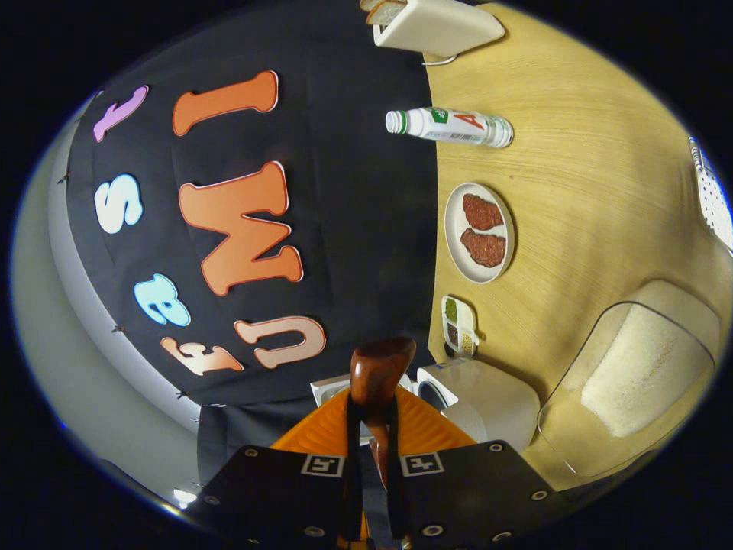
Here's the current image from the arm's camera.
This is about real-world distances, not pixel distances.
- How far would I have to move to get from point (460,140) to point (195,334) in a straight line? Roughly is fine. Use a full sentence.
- The direct distance between point (460,140) and point (195,334) works out to 103 cm.
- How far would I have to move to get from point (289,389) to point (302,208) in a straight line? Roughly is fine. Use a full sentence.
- The direct distance between point (289,389) and point (302,208) works out to 94 cm.
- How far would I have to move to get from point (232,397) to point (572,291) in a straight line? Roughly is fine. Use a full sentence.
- The direct distance between point (232,397) and point (572,291) works out to 144 cm.
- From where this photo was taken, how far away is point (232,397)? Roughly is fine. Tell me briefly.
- Point (232,397) appears at a camera distance of 100 cm.
